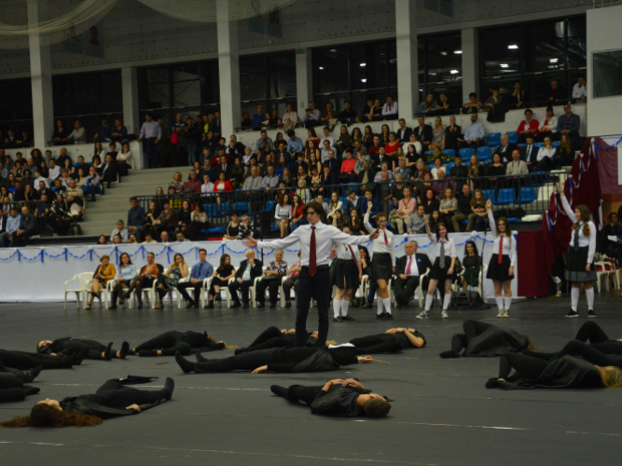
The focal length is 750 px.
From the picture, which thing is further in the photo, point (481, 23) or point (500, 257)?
point (481, 23)

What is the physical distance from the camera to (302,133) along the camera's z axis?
24.4 m

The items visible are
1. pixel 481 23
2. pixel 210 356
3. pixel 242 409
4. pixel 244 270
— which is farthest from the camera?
pixel 481 23

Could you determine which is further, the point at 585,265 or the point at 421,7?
the point at 421,7

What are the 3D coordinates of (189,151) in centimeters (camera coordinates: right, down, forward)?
(-421, -283, 2607)

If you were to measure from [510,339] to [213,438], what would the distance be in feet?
14.4

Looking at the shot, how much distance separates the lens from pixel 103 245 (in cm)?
1894

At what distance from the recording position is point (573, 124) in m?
19.6

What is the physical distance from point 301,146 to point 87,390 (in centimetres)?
1705

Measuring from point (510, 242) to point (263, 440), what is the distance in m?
8.69

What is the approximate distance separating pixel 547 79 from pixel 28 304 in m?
17.4

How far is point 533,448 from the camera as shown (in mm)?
4574

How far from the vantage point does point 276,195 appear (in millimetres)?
20240

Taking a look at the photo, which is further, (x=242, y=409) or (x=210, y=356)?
(x=210, y=356)

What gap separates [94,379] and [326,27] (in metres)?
21.7

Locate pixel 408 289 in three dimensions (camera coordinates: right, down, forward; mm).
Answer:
(1984, 1143, 15192)

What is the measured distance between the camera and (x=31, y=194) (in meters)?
24.0

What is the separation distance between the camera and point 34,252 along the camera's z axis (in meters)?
19.8

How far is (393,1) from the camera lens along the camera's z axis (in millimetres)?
26140

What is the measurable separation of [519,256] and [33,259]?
12.4 meters

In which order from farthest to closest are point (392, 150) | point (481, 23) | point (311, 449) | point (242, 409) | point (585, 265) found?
point (481, 23) → point (392, 150) → point (585, 265) → point (242, 409) → point (311, 449)

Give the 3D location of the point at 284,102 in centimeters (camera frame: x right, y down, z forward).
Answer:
(-99, -499, 2858)

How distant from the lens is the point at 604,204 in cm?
1866
